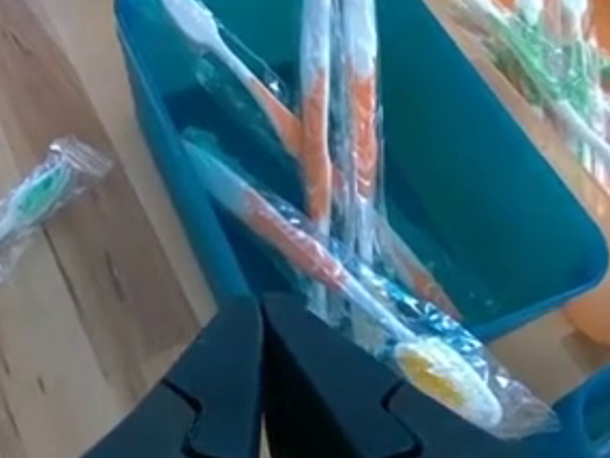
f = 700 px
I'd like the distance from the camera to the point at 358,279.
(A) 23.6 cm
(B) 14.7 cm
A
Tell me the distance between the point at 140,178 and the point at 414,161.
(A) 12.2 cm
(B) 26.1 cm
A
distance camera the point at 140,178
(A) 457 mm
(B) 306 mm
B
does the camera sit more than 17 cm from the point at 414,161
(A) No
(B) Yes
B
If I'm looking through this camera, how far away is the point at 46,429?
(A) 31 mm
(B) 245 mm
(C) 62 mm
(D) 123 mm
B
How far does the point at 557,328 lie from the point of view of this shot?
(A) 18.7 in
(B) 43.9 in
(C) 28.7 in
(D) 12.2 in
D
